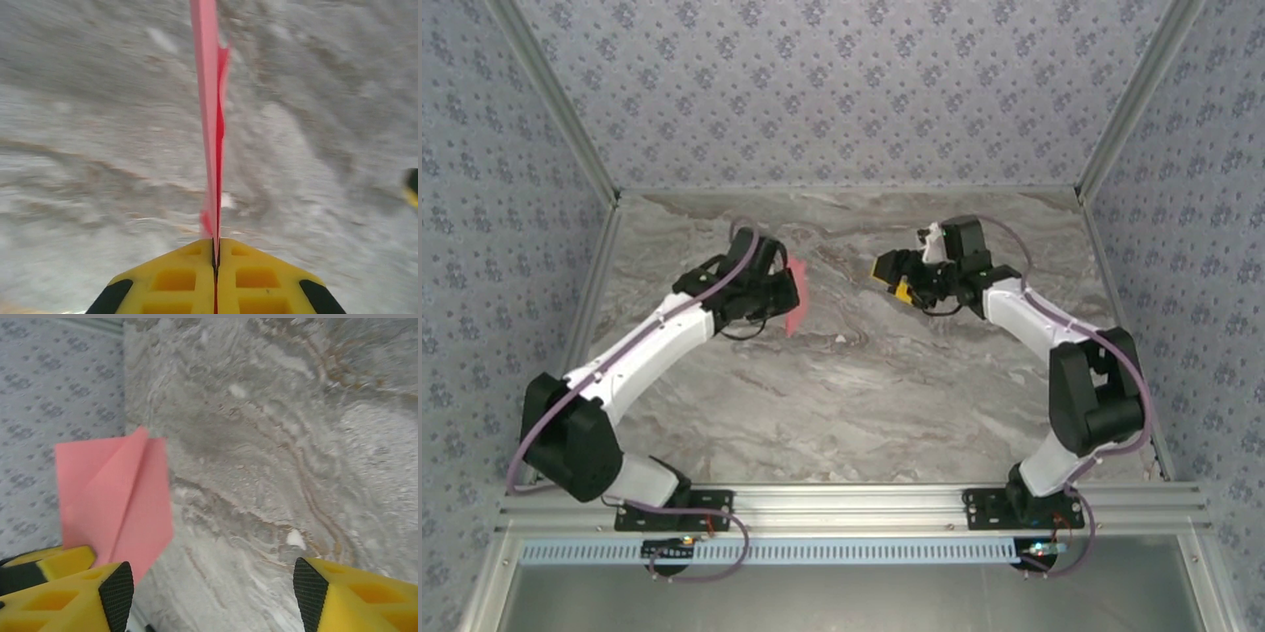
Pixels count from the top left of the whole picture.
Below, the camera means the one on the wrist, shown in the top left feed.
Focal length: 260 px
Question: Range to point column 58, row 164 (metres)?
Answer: 0.216

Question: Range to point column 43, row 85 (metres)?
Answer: 0.213

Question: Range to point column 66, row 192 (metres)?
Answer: 0.217

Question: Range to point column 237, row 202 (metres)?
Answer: 0.284

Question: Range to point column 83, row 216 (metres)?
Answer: 0.222

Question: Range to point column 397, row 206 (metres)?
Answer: 0.399

